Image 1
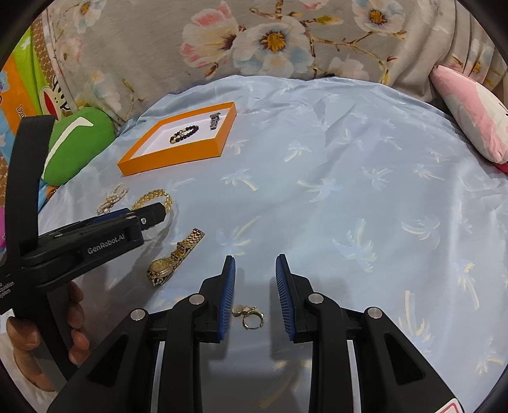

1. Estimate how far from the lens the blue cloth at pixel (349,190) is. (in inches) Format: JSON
{"value_in": 7.5}
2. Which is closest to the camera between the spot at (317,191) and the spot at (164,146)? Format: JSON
{"value": "spot at (317,191)"}
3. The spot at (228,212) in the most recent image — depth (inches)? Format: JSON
{"value_in": 7.8}
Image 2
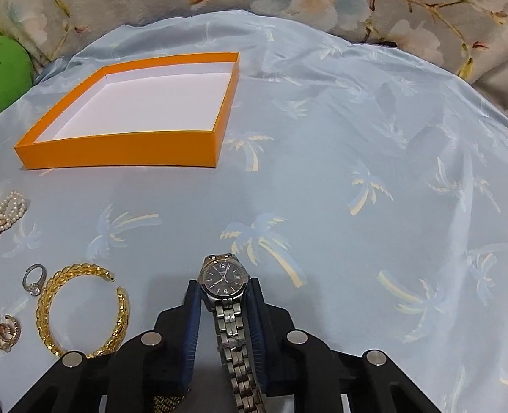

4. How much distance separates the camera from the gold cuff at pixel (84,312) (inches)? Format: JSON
{"value_in": 4.3}
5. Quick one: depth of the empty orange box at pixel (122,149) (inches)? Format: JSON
{"value_in": 6.9}
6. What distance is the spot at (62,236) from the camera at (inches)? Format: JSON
{"value_in": 5.6}
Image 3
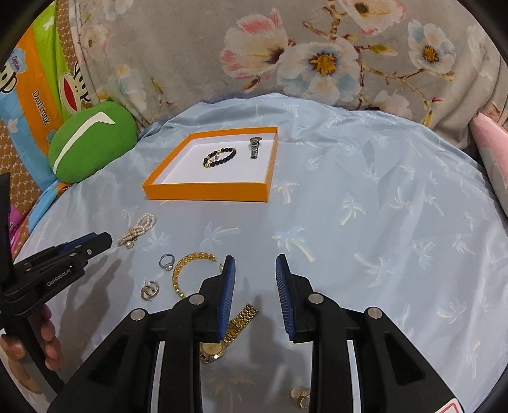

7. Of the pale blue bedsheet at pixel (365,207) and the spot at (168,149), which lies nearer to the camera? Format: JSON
{"value": "pale blue bedsheet at pixel (365,207)"}
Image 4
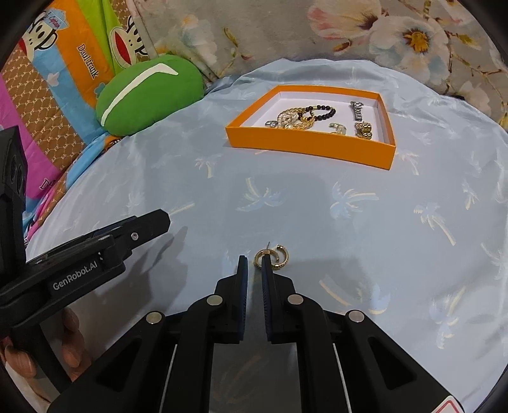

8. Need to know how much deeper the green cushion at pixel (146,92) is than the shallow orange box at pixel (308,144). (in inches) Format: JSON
{"value_in": 8.2}
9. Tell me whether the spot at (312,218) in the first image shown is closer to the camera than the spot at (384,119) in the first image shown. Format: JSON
{"value": true}
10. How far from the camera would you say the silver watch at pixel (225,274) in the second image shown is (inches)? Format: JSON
{"value_in": 4.6}
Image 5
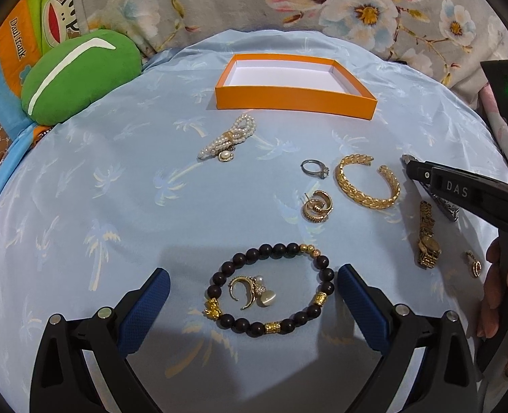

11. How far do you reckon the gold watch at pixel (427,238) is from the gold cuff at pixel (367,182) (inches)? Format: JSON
{"value_in": 2.8}
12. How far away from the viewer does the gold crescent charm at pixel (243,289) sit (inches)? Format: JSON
{"value_in": 4.3}
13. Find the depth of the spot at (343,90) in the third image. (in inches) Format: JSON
{"value_in": 15.9}
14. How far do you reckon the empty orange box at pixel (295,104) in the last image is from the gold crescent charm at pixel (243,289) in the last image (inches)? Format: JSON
{"value_in": 8.4}
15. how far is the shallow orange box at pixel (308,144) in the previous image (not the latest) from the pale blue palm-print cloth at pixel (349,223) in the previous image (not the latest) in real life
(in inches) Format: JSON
{"value_in": 4.1}
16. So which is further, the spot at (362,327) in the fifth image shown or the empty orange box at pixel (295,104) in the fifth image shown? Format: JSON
{"value": "empty orange box at pixel (295,104) in the fifth image shown"}
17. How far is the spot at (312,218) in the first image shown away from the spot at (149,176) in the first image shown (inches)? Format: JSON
{"value_in": 10.4}
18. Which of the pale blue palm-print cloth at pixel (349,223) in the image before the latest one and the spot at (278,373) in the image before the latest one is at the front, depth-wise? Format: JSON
{"value": "spot at (278,373) in the image before the latest one"}
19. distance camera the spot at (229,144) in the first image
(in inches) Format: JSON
{"value_in": 12.2}
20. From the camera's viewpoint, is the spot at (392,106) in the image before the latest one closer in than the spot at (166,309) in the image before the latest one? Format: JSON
{"value": false}
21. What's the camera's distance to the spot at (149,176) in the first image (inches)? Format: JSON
{"value_in": 11.4}
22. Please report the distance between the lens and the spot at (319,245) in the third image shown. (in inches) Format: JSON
{"value_in": 8.1}
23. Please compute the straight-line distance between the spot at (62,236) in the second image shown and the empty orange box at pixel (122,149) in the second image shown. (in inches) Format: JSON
{"value_in": 3.1}
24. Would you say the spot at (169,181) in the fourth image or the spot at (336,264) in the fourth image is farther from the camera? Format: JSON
{"value": "spot at (169,181) in the fourth image"}
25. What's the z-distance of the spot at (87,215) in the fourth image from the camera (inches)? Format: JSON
{"value_in": 9.3}
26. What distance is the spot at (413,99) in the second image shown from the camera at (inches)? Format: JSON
{"value_in": 10.4}
